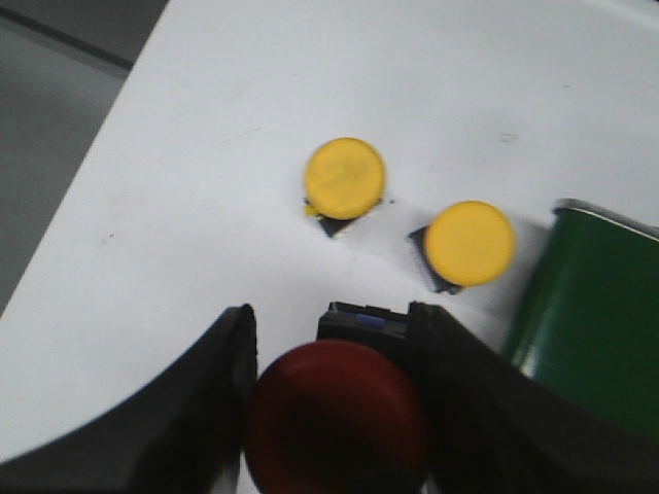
The yellow button at [344, 177] is at a depth of 23.1 cm.
From the image, the width of the yellow button at [344, 177] is estimated at 3.6 cm.
